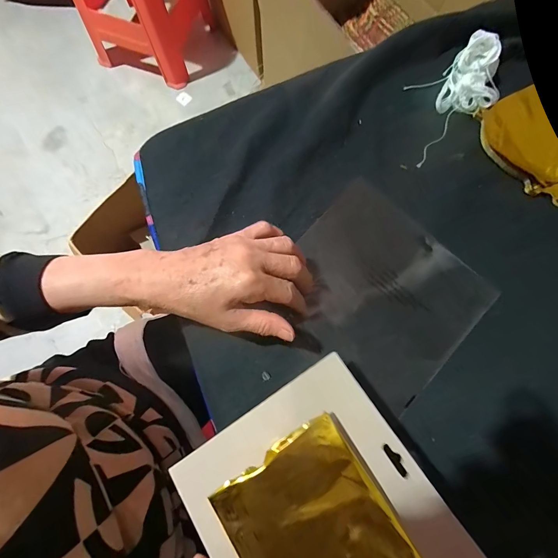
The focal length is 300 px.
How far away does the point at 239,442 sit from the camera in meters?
0.248

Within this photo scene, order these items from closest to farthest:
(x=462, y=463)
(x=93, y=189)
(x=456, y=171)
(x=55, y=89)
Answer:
(x=462, y=463)
(x=456, y=171)
(x=93, y=189)
(x=55, y=89)

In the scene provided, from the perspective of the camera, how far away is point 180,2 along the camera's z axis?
1.176 metres

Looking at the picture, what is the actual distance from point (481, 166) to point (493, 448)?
30.1 centimetres

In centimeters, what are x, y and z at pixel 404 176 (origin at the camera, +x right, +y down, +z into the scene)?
(14.7, -12.1, 35.8)

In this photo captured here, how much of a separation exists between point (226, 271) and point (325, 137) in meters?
0.219

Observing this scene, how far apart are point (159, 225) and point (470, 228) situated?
1.153ft

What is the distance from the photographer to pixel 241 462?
24.0cm

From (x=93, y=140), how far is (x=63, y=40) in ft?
1.864

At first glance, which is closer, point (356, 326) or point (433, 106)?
point (356, 326)

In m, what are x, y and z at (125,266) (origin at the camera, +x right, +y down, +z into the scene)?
(-0.135, -0.011, 0.267)

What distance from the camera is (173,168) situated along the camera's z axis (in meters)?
0.362

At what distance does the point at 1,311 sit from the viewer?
0.897 feet

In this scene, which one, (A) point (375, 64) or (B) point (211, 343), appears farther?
(A) point (375, 64)

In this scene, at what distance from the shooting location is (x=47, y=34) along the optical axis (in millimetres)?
1290

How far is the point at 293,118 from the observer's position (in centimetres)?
36.9

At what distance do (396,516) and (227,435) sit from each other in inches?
5.59

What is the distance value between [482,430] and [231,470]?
0.809 ft

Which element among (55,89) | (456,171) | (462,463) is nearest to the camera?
(462,463)

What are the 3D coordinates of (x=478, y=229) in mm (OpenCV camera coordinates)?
(225, -56, 345)

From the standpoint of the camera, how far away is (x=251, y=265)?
0.862 feet

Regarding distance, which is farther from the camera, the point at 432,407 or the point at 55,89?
the point at 55,89

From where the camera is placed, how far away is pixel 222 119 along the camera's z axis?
1.221 feet
